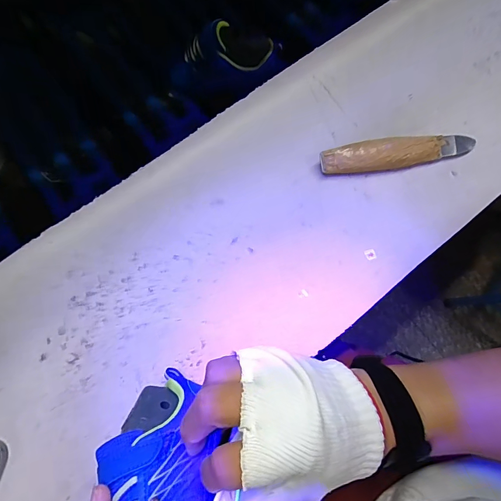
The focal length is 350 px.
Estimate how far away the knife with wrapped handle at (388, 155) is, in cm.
36.8
